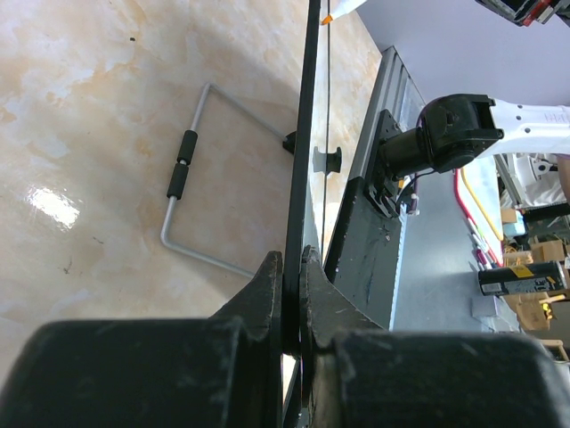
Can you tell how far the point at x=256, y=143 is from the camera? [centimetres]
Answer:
33.2
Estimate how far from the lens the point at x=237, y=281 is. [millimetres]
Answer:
278
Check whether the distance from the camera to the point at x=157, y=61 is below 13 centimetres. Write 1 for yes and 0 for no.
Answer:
0
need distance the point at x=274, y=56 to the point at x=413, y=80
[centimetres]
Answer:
49.4
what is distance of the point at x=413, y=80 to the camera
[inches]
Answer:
30.2
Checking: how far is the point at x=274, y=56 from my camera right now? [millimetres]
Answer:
388
